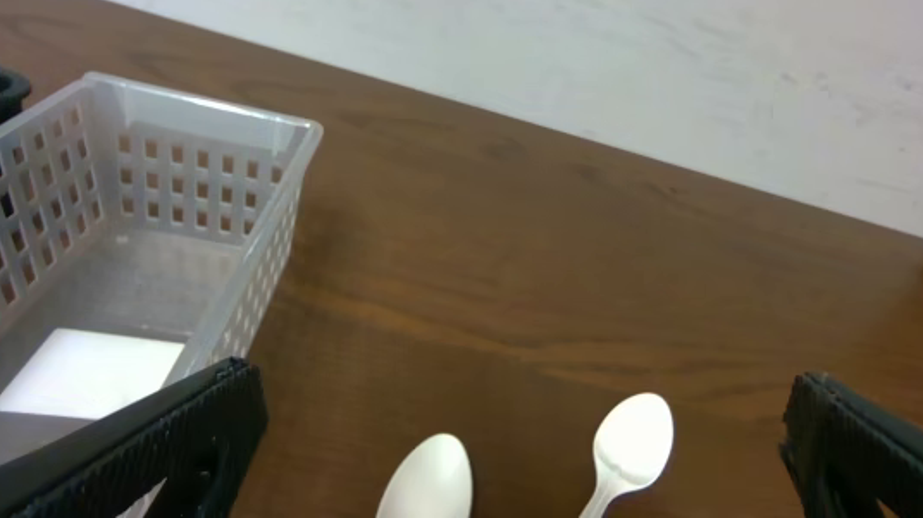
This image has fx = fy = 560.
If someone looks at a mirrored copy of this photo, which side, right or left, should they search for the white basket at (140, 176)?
Right
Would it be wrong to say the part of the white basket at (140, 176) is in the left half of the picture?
No
